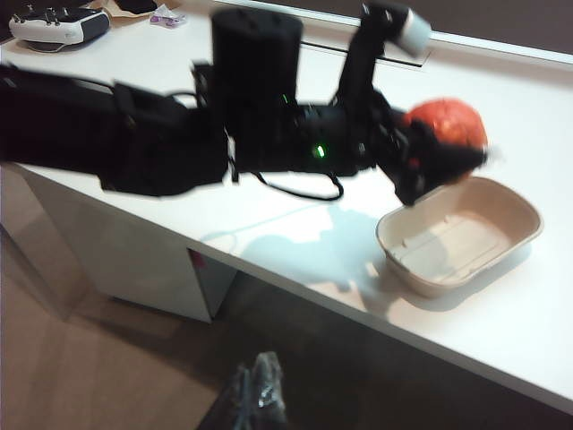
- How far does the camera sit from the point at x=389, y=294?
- ~44.5 centimetres.
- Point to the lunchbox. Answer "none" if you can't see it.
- x=460, y=235
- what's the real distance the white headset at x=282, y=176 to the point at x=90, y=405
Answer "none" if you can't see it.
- none
